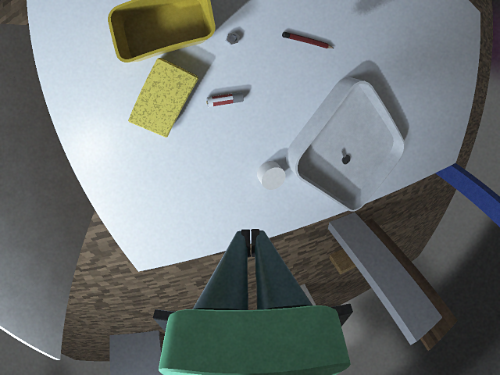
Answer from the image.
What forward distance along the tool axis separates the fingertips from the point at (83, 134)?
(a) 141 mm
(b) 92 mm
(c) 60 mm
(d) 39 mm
a
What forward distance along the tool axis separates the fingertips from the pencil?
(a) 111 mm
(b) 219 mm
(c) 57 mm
b
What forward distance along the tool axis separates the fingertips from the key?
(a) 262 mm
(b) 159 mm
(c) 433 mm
a
